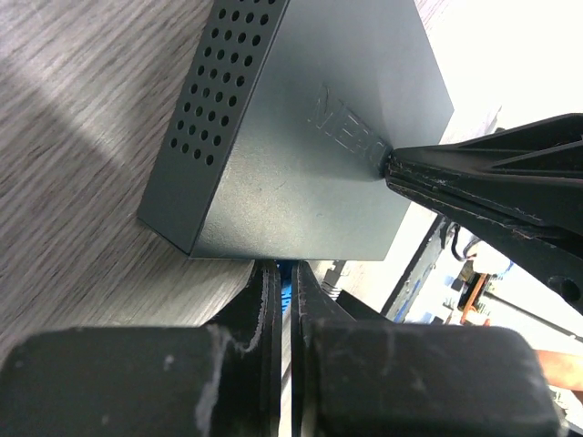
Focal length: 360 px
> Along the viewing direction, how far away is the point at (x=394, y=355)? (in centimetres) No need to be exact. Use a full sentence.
From where the picture was taken, the point at (x=394, y=355) is about 3cm away.
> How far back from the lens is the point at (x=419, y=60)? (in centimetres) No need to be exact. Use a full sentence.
Measured from the camera, the point at (x=419, y=60) is 15cm away.
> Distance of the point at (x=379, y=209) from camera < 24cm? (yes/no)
Yes.
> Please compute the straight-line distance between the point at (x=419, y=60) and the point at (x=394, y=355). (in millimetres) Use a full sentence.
The segment joining the point at (x=419, y=60) and the point at (x=394, y=355) has a length of 143mm.
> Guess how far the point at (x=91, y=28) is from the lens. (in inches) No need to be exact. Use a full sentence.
Measured from the camera, the point at (x=91, y=28) is 3in away.
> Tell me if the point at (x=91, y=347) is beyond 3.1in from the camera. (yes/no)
No.
